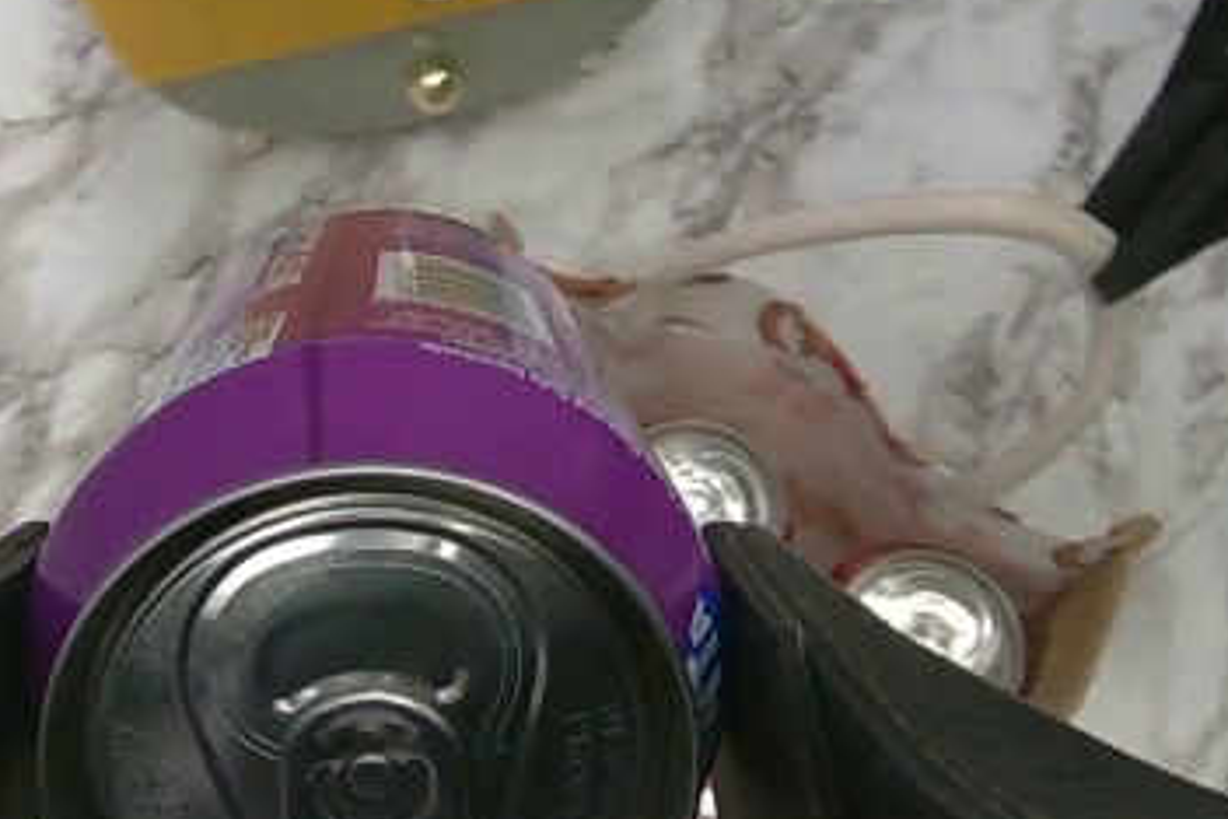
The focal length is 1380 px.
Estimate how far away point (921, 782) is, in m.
0.079
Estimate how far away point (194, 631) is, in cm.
11.0
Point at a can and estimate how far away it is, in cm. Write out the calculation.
Position in the image: (935, 596)
Edges: (865, 561), (1025, 647)
Apparent size = sqrt((1025 - 865)^2 + (647 - 561)^2) = 182 px
Actual size ≈ 5.0 cm
Distance from the camera = focal length * actual size / apparent size = 1380 * 5.0 / 182 = 37.9 cm
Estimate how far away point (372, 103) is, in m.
0.539
